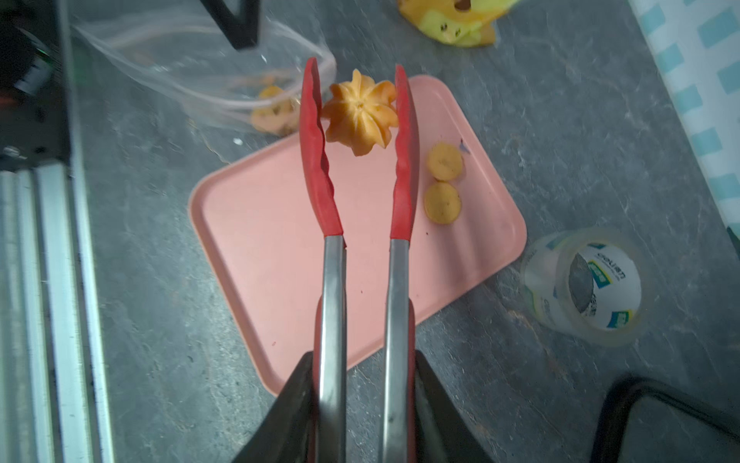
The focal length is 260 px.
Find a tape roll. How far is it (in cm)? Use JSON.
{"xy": [607, 322], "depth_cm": 25.2}
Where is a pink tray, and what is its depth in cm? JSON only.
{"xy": [253, 219], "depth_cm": 26.7}
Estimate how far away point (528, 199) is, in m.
0.302
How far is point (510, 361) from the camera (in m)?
0.273
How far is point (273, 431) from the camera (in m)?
0.064
